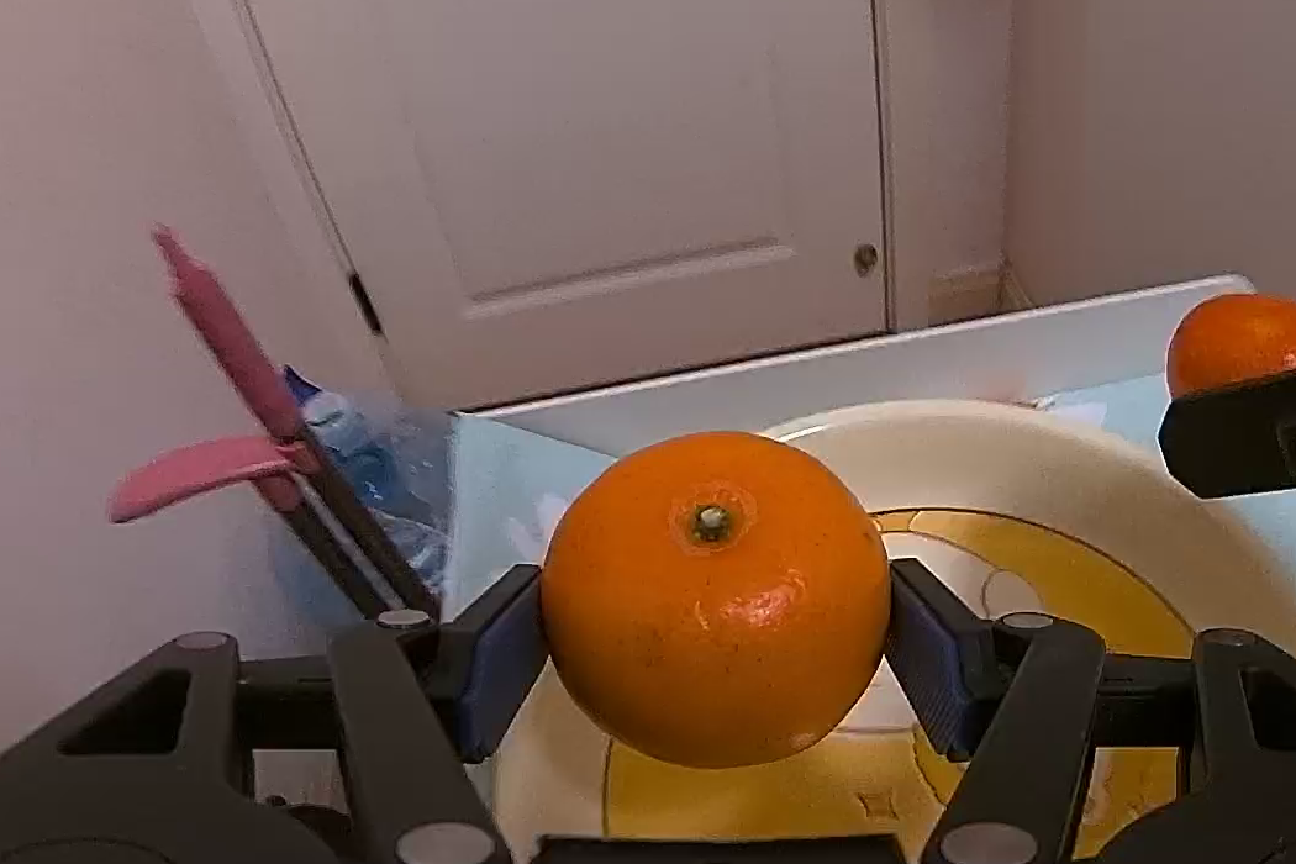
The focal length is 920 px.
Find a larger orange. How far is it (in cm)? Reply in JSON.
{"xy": [717, 611], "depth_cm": 12.1}
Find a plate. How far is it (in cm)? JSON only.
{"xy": [1137, 493], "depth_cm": 23.3}
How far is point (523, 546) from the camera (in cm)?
24.3
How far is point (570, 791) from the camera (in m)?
0.202
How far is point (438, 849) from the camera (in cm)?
6.0
